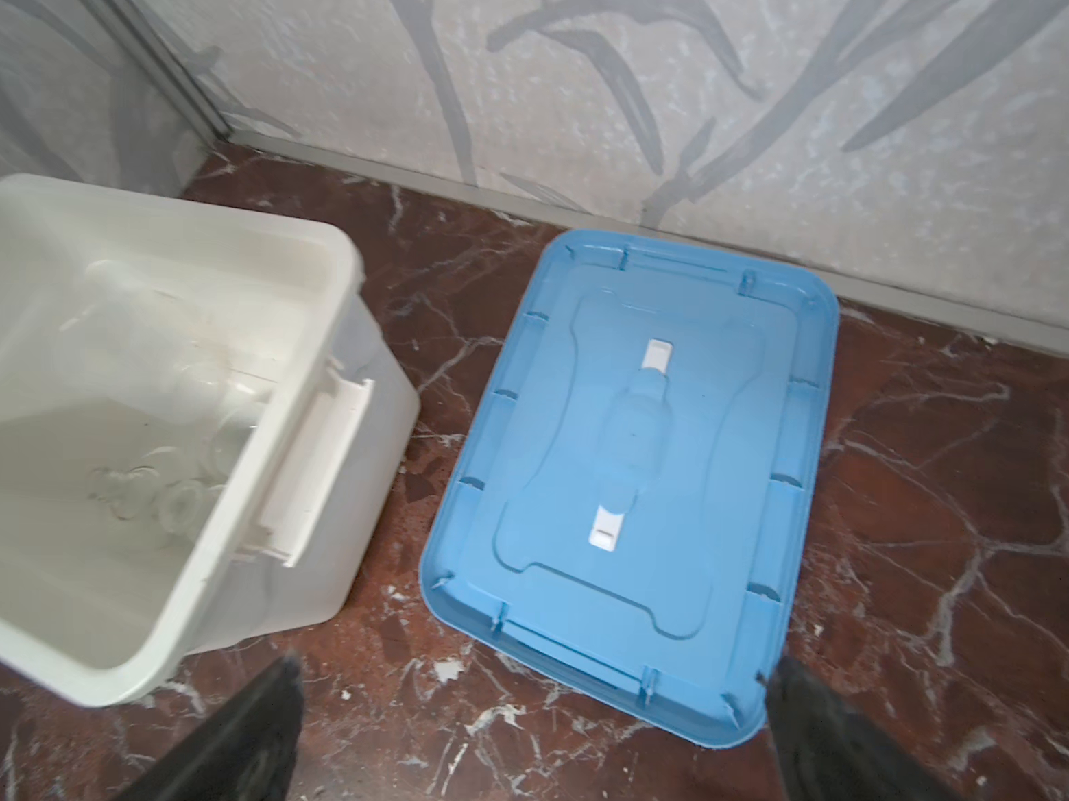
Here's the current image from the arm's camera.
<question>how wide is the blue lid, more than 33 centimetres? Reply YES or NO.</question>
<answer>NO</answer>
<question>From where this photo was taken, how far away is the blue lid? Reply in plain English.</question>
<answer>That's 33.6 centimetres.</answer>
